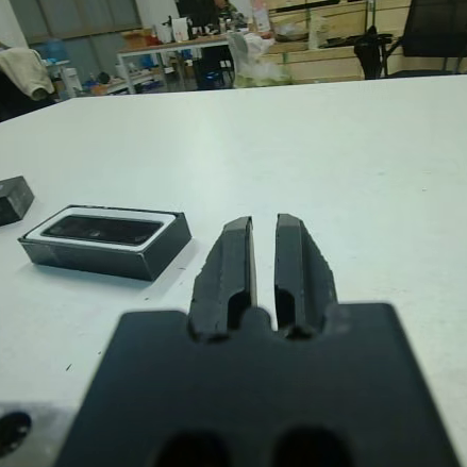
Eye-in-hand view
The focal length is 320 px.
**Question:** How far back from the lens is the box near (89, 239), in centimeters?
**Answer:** 20.5 centimeters

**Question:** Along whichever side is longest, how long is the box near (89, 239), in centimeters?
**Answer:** 11.1 centimeters

